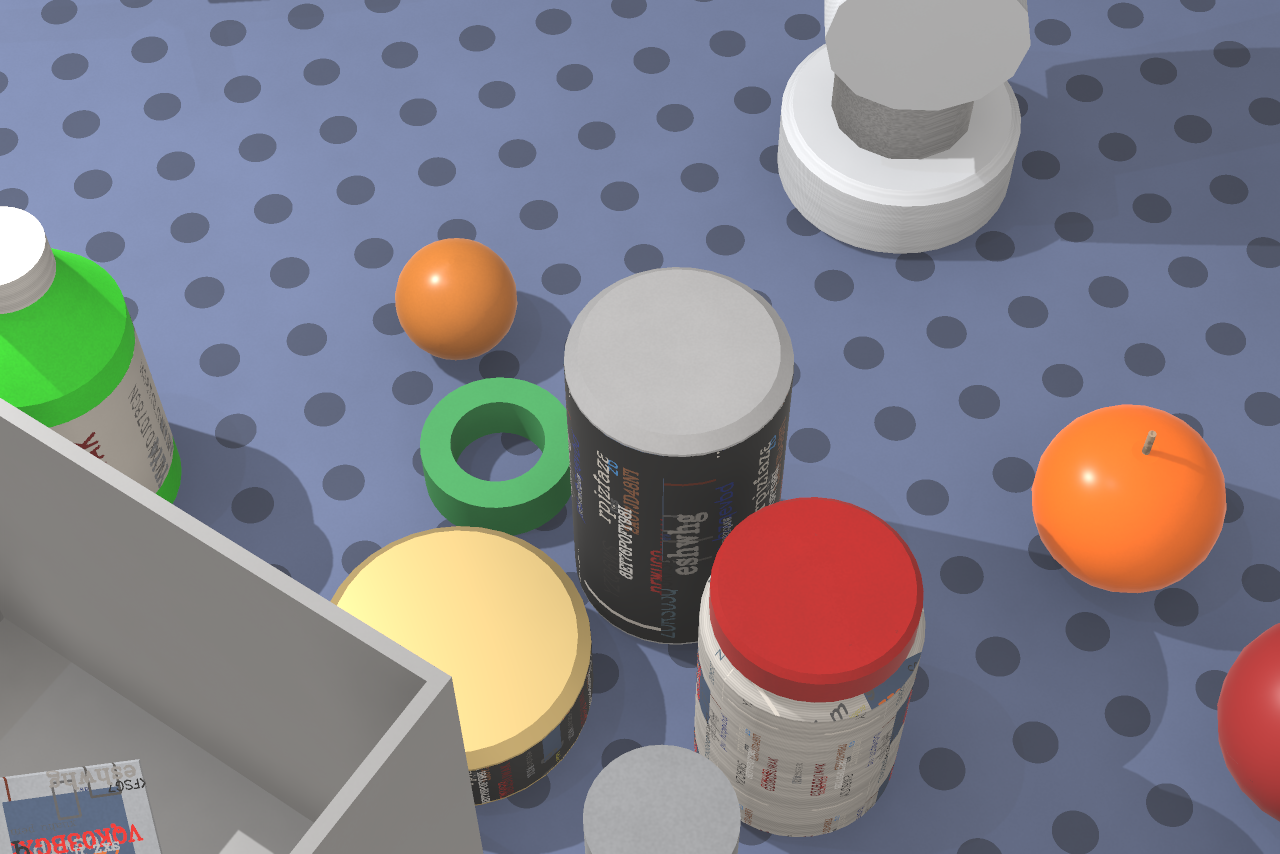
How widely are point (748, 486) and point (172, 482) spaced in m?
0.214

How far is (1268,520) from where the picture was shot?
69.1 centimetres

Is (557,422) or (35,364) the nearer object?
(35,364)

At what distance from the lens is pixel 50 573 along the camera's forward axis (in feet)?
1.949

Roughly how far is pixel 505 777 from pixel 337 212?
0.816 ft

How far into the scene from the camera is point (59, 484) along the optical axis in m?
0.525

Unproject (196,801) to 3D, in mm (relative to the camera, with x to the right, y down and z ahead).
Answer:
(-138, 116, 633)

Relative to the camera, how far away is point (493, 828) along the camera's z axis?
2.070ft

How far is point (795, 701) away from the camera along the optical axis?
0.554 metres

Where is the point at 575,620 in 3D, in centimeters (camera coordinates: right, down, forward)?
(-2.0, 6.0, 63.1)

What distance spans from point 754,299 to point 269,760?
0.649ft

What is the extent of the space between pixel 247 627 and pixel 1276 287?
1.360 feet

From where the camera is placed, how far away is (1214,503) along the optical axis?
2.105ft

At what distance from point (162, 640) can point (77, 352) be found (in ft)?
0.315

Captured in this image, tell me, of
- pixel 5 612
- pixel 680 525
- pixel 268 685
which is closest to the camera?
pixel 268 685

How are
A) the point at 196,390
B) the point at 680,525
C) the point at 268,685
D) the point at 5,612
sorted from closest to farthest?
1. the point at 268,685
2. the point at 680,525
3. the point at 5,612
4. the point at 196,390

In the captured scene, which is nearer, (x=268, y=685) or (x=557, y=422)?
(x=268, y=685)

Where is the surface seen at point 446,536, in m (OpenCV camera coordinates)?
(-0.062, 0.035, 0.648)

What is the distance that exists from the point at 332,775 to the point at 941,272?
305 mm

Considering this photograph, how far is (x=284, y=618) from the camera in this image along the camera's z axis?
49.8 centimetres

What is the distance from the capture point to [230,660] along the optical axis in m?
0.552

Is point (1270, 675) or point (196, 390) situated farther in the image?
point (196, 390)

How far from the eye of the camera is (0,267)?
0.590 meters
